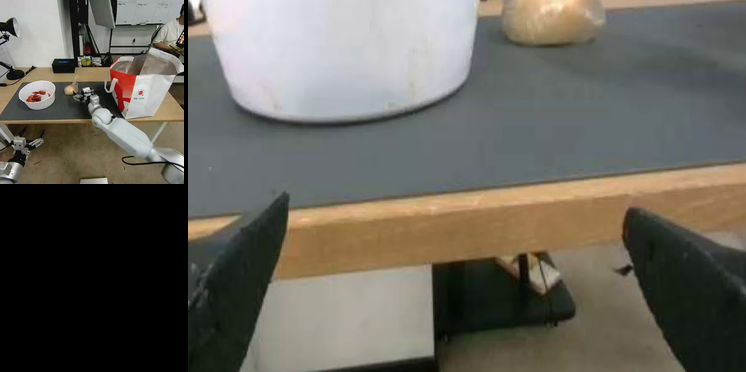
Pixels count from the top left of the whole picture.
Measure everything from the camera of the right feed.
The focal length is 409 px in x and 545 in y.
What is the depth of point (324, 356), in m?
1.126
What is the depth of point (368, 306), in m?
1.085
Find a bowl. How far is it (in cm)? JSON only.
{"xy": [339, 12], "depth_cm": 24.6}
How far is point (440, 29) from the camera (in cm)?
28.5
